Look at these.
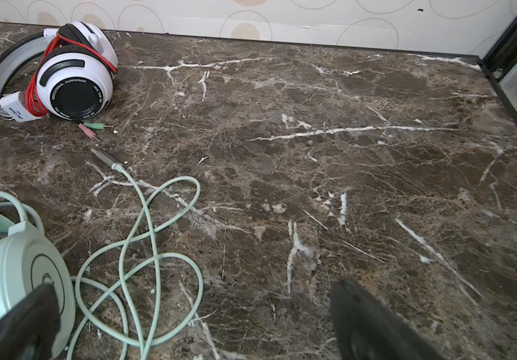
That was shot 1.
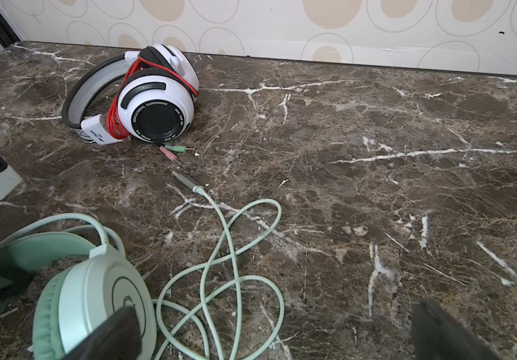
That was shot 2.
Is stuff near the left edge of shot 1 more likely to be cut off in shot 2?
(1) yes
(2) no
2
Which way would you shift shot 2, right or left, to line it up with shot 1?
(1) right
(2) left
2
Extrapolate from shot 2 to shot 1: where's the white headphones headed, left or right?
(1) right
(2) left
2
